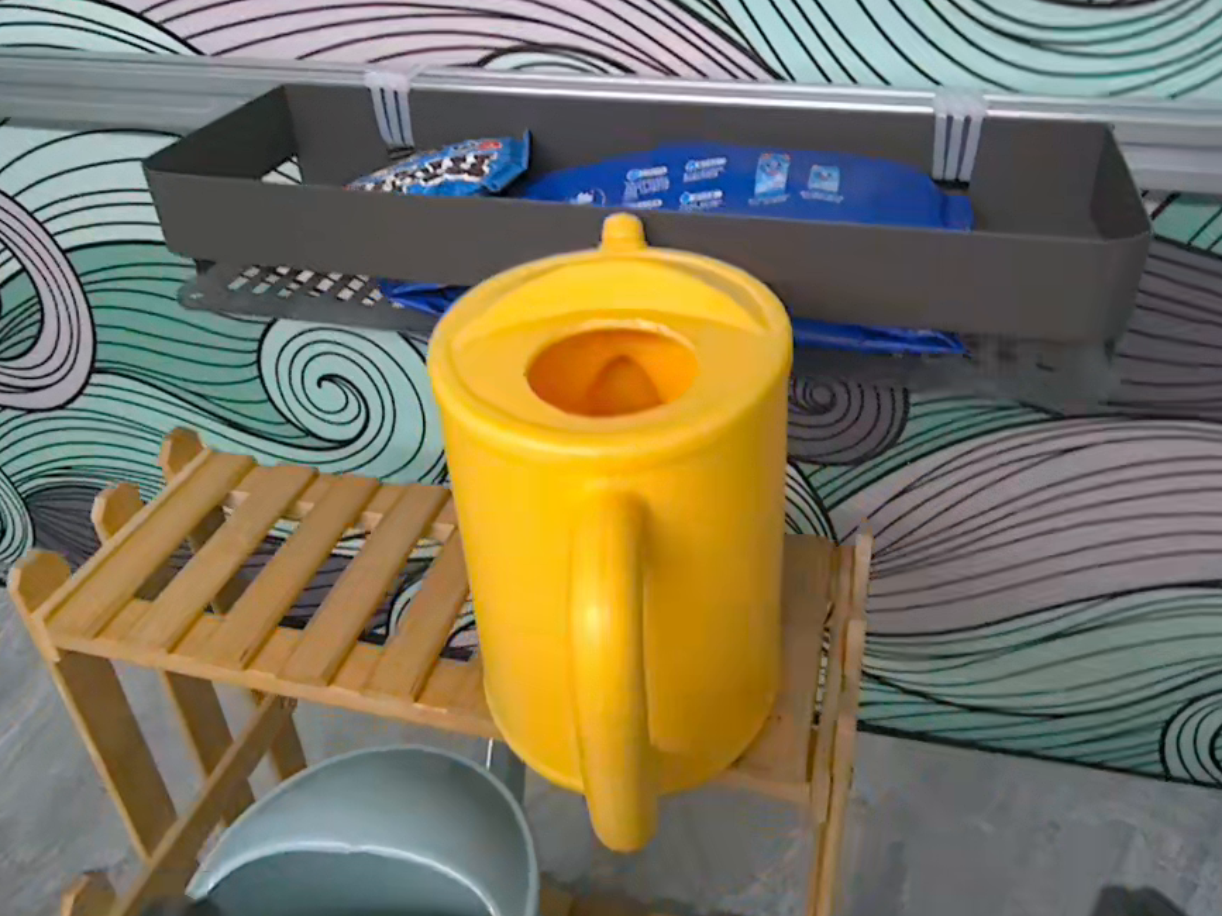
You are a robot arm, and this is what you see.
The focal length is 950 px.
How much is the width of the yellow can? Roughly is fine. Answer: Approx. 8 cm
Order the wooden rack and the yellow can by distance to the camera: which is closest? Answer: The yellow can
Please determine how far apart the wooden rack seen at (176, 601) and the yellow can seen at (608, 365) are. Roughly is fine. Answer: Approx. 20 cm
